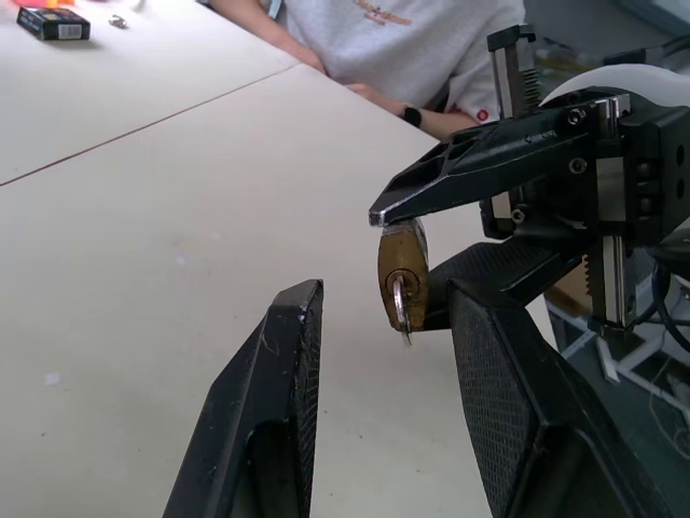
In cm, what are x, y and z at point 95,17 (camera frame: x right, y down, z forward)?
(-25.2, -24.7, 42.2)

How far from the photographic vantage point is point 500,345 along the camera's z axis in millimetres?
70

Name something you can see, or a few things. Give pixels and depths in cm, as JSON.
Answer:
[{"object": "key", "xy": [401, 308], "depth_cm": 10.1}]

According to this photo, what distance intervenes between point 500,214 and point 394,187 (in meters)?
0.067

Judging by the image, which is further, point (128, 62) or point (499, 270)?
point (128, 62)

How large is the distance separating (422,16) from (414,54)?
0.060 meters

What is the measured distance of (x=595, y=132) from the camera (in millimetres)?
119

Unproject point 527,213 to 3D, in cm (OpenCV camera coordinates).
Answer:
(6.4, -1.7, 14.8)

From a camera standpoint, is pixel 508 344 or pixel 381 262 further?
pixel 381 262

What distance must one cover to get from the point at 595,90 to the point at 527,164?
46 mm

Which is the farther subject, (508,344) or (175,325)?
(175,325)

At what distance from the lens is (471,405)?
0.276 ft

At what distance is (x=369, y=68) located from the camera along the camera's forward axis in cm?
76.4

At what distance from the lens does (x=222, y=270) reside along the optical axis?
253mm

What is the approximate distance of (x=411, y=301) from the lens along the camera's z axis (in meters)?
0.103

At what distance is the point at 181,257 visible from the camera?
0.246m

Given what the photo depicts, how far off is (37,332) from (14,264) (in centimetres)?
4.1

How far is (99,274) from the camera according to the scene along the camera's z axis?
0.213 metres
